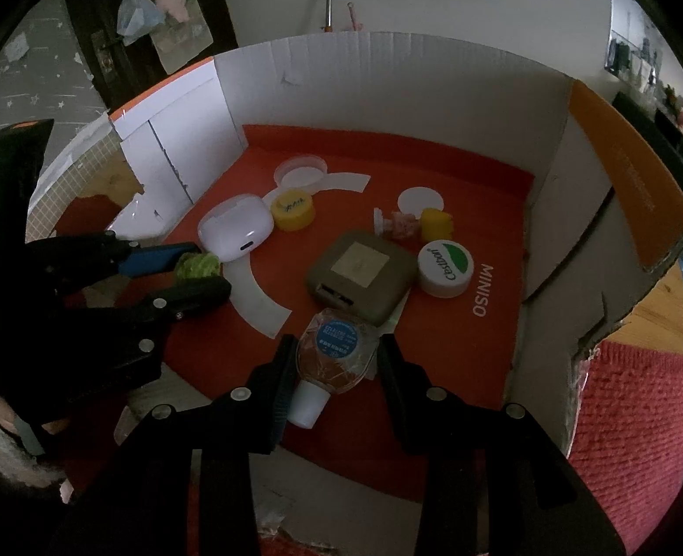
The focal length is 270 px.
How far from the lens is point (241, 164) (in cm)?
23.0

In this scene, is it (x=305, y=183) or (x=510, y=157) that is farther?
(x=305, y=183)

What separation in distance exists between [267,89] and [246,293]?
17.3 centimetres

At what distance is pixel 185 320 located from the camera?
148 mm

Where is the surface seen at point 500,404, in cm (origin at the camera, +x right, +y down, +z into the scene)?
(7.7, 6.1, 10.3)

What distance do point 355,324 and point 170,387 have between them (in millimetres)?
109

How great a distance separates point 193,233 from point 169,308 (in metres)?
0.101

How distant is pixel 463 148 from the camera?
16.3 cm

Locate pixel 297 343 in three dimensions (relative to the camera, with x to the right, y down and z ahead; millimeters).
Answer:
(-20, 29, 118)

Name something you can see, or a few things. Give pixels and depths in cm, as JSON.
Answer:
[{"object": "cardboard box", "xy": [381, 81], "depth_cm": 15.0}]

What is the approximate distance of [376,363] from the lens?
121 mm

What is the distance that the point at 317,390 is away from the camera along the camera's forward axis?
107 millimetres

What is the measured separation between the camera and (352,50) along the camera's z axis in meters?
0.137

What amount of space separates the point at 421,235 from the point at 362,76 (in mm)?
121

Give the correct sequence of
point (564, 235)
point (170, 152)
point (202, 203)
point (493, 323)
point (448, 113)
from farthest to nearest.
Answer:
point (202, 203), point (170, 152), point (448, 113), point (493, 323), point (564, 235)

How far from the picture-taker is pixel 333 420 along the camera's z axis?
0.367ft

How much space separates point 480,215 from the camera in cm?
16.5

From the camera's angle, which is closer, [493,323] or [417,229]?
[493,323]
